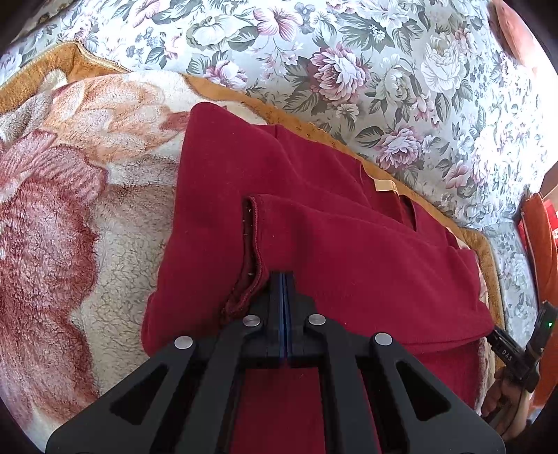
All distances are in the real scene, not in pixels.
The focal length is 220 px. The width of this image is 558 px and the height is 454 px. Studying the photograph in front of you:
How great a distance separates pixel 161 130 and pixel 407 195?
35.6 cm

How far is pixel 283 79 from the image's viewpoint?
0.766 feet

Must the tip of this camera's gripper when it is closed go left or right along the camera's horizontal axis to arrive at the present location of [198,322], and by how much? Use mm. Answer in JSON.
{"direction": "left", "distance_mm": 35}

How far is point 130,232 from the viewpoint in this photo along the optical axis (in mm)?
104

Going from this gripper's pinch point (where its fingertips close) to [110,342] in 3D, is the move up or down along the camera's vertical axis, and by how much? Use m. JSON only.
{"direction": "down", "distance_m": 0.020}

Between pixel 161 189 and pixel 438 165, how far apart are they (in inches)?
16.58

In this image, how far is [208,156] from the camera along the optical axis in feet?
0.381

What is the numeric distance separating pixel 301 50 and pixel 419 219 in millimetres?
273

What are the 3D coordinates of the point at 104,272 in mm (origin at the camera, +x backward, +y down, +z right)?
(-87, 22, -91)

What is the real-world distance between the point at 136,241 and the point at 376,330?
0.524 feet

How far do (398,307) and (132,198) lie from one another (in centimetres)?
20.0

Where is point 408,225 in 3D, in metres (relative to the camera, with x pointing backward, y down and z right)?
(-0.230, -0.006, 0.161)

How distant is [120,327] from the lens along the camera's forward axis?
0.078 m

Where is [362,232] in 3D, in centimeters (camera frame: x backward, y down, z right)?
(-15.5, 0.2, 6.5)

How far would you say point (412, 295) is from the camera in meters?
0.146

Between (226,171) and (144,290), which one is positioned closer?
(144,290)

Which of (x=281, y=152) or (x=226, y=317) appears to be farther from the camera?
(x=281, y=152)

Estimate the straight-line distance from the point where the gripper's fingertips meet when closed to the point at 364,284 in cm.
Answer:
6.1

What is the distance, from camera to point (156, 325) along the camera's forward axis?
3.08 inches

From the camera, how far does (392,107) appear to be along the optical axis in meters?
0.248

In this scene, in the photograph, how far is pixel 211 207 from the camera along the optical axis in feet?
0.355

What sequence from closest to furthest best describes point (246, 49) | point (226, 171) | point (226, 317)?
point (226, 317), point (226, 171), point (246, 49)

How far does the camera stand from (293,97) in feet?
0.823

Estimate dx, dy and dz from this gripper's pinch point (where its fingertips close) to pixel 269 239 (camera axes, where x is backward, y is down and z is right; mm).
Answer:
(9, -30, -4)

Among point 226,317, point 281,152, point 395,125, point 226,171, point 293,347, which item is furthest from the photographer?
point 395,125

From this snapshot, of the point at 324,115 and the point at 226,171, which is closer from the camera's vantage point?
the point at 226,171

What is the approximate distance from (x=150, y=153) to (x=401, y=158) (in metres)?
0.350
